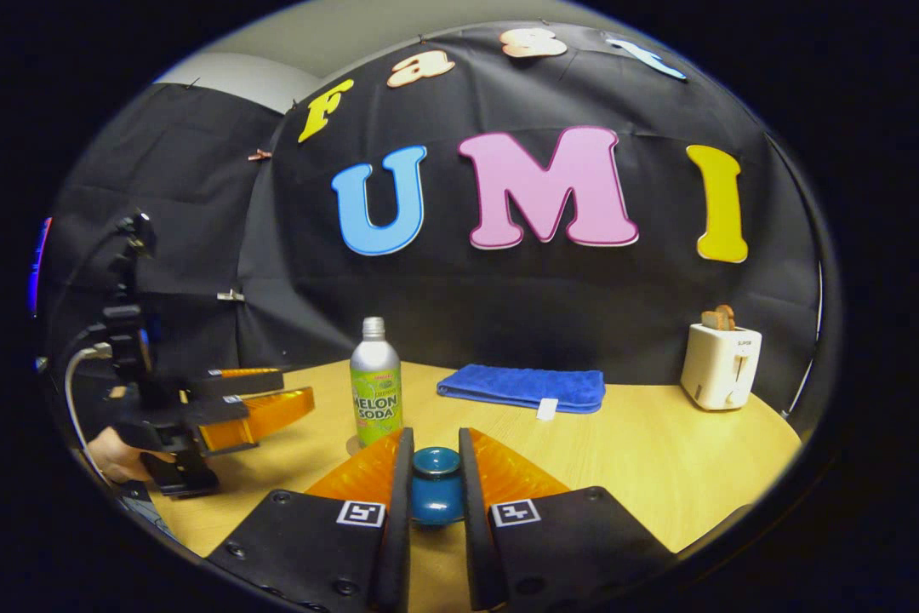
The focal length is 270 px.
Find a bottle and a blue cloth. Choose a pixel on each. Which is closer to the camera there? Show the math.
Bottle: pixel (374, 360), depth ≈ 30.4 cm
Blue cloth: pixel (506, 386), depth ≈ 55.2 cm
Comparison: 30.4 < 55.2
Closer: bottle
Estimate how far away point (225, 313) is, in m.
0.858
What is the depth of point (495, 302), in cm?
64.4
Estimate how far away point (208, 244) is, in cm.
82.3
